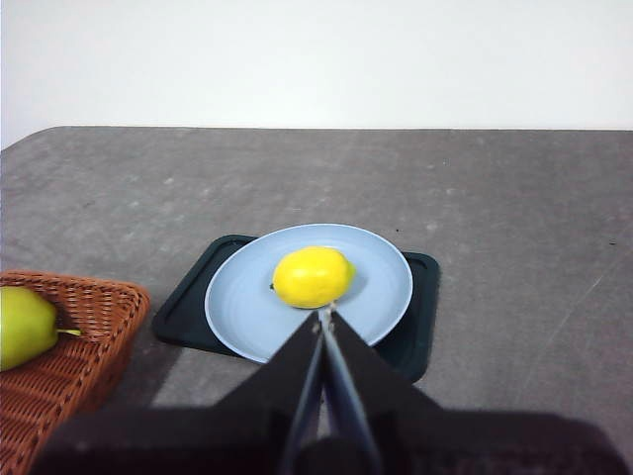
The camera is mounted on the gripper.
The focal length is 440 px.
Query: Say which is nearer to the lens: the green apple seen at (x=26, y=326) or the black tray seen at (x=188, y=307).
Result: The green apple seen at (x=26, y=326) and the black tray seen at (x=188, y=307) differ in depth, and the closer of them is the green apple.
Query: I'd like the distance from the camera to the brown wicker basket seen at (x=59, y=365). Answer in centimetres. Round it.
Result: From where the picture was taken, the brown wicker basket seen at (x=59, y=365) is about 42 cm away.
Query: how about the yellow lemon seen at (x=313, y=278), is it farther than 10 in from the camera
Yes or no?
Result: yes
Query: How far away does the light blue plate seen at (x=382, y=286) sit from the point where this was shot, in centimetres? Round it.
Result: The range from the camera to the light blue plate seen at (x=382, y=286) is 45 cm.
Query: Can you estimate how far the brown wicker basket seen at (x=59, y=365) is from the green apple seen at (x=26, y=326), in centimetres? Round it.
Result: The distance separating the green apple seen at (x=26, y=326) and the brown wicker basket seen at (x=59, y=365) is roughly 5 cm.
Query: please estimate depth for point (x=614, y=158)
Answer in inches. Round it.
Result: Along the camera's viewing axis, point (x=614, y=158) is 25 in out.
